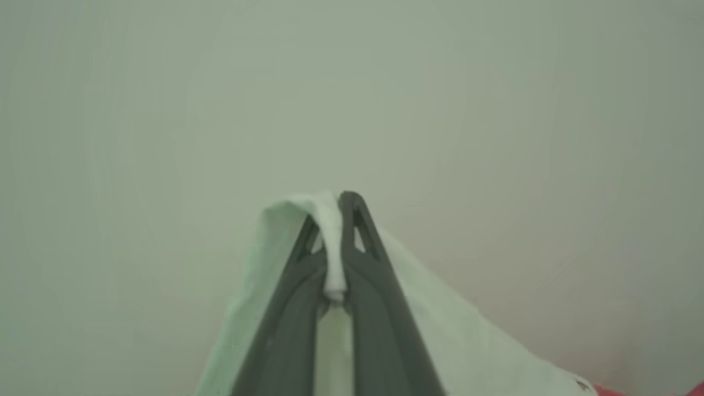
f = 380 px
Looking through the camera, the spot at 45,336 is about 6.4 inches away.
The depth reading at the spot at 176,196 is 7.1 inches.
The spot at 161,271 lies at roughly 7.1 inches from the camera.
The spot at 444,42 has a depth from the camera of 10.3 inches.
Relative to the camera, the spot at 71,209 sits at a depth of 6.4 inches.
